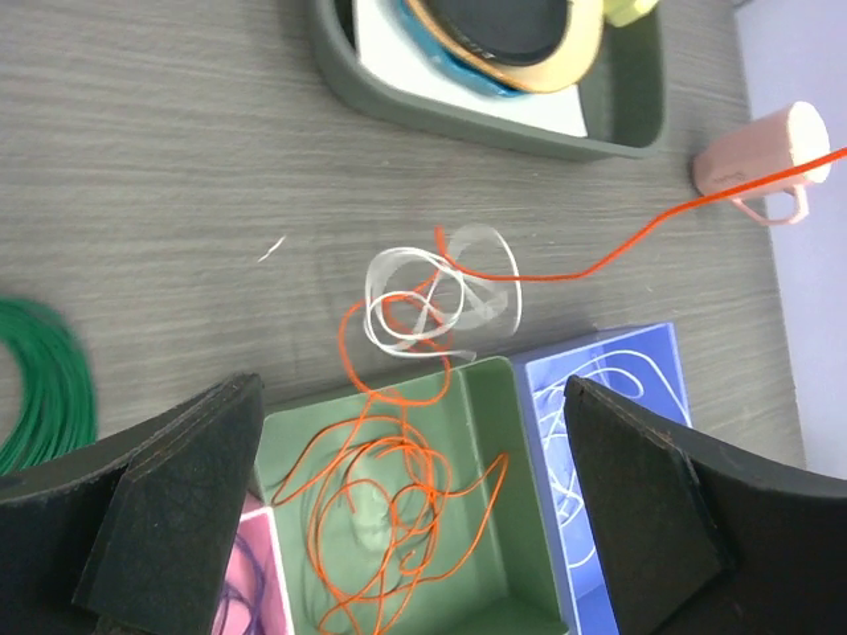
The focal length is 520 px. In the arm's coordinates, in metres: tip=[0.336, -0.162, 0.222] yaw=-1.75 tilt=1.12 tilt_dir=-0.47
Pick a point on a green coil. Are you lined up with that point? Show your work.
Green coil: at (57, 420)
Going straight down, the gripper lands at: (247, 395)
Gap right in the picture: about -0.097 m
Gap up in the picture: about -0.014 m
Picture right, in the arm's axes = (cos(yaw), sin(yaw)) = (cos(-1.75), sin(-1.75)) = (-0.178, -0.984)
Picture up, in the arm's axes = (-sin(yaw), cos(yaw)) = (0.984, -0.178)
Move = gap right * picture right + gap up * picture up = -0.097 * (-0.178, -0.984) + (-0.014) * (0.984, -0.178) = (0.003, 0.098) m
New position = tip + move = (0.336, -0.162) + (0.003, 0.098) = (0.339, -0.064) m
Length of the move = sqrt(0.003^2 + 0.098^2) = 0.098 m
Lined up (within 0.02 m)? 0.098 >= 0.02, so no
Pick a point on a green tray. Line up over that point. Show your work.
Green tray: at (500, 592)
Going straight down, the gripper lands at: (247, 395)
Gap right in the picture: about 0.201 m
Gap up in the picture: about -0.154 m
Picture right, in the arm's axes = (cos(yaw), sin(yaw)) = (cos(-1.75), sin(-1.75)) = (-0.178, -0.984)
Picture up, in the arm's axes = (-sin(yaw), cos(yaw)) = (0.984, -0.178)
Move = gap right * picture right + gap up * picture up = 0.201 * (-0.178, -0.984) + (-0.154) * (0.984, -0.178) = (-0.187, -0.170) m
New position = tip + move = (0.336, -0.162) + (-0.187, -0.170) = (0.149, -0.332) m
Length of the move = sqrt((-0.187)^2 + (-0.170)^2) = 0.253 m
Lined up before the move (within 0.02 m)? 0.253 >= 0.02, so no
